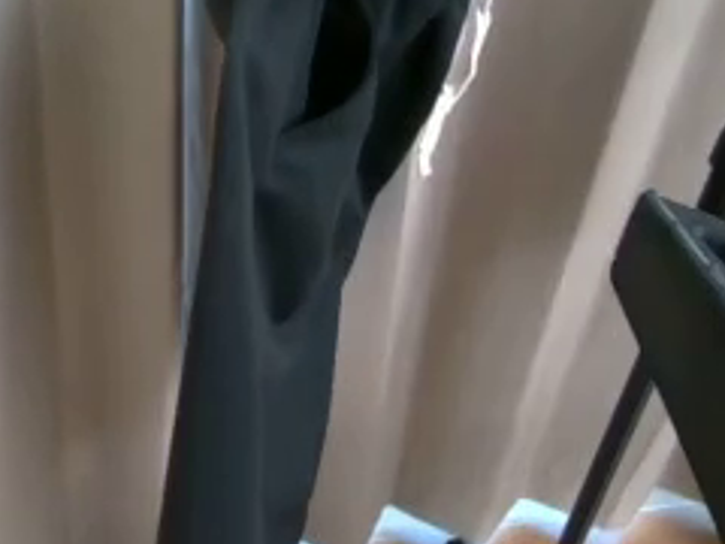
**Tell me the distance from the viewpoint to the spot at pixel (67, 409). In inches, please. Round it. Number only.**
43

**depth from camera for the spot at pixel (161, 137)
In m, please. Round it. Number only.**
0.84

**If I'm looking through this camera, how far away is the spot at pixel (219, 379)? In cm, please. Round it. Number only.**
46

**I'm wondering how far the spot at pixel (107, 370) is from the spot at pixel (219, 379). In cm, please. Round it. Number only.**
61

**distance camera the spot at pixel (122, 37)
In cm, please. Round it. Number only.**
79

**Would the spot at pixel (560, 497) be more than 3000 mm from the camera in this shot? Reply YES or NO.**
NO

